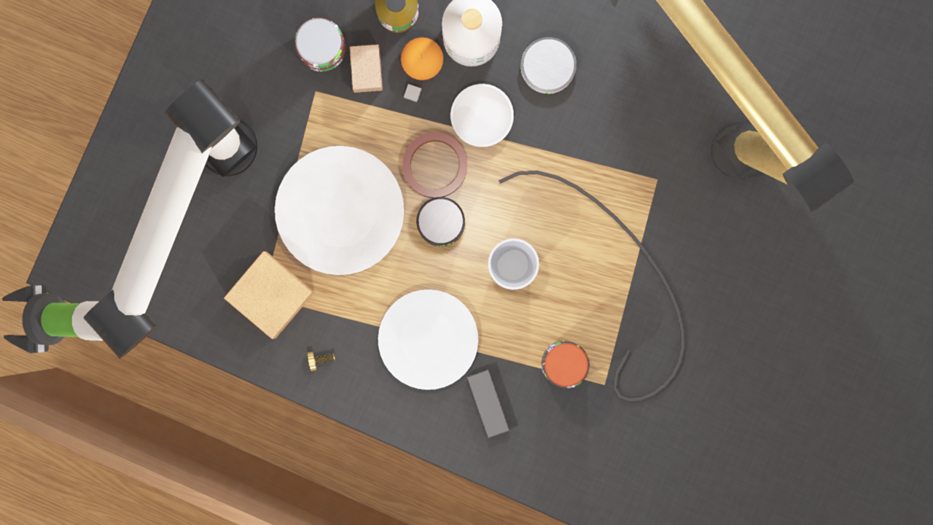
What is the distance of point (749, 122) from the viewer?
4.413 metres

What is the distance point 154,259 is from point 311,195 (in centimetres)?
57.8

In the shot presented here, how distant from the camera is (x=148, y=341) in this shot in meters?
5.495

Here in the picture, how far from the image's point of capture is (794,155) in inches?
155.19

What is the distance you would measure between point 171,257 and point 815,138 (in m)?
1.013

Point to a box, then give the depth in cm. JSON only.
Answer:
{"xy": [269, 294], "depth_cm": 448.1}

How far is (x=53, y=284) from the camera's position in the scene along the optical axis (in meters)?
4.569

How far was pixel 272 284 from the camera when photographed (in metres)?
4.482

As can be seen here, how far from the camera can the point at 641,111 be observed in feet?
15.005

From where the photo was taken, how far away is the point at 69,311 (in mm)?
4119

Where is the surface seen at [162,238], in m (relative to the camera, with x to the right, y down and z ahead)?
(-0.414, -0.033, 4.021)

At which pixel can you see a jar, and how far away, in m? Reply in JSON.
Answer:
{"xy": [565, 364], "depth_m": 4.446}

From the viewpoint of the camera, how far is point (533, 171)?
456.6cm

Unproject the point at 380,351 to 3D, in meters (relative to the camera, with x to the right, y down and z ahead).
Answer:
(-0.132, 0.137, 4.553)

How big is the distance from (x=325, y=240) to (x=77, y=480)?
3.747ft

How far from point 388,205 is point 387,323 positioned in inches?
7.18
